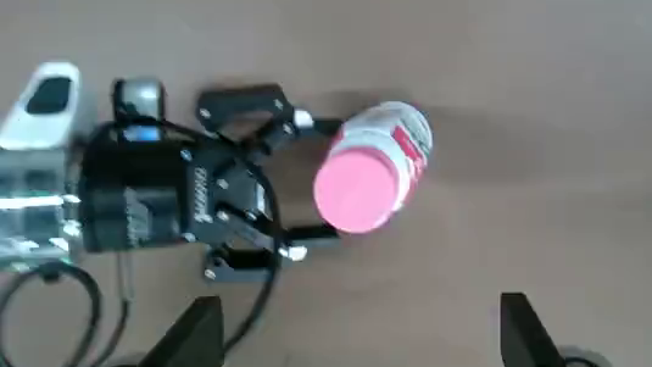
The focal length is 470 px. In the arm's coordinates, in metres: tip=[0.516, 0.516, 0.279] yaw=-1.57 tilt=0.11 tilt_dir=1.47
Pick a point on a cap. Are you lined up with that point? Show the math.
Cap: at (355, 189)
Going straight down, the gripper lands at: (417, 163)
Error right in the image ≈ -0.016 m
Error up in the image ≈ 0.021 m, ignoring height (the point only appears below the landing spot because of the viewpoint)
Image right, in the arm's axes = (cos(yaw), sin(yaw)) = (cos(-1.57), sin(-1.57)) = (0.001, -1.000)
Image up, in the arm's axes = (-sin(yaw), cos(yaw)) = (1.000, 0.001)
Move = error right × image right + error up × image up = -0.016 × (0.001, -1.000) + 0.021 × (1.000, 0.001) = (0.021, 0.016) m
Goal = tip + move = (0.516, 0.516) + (0.021, 0.016) = (0.537, 0.532) m
Length of the move = √(0.021² + 0.016²) = 0.026 m
Lined up (within 0.02 m)? 0.026 ≥ 0.02, so no
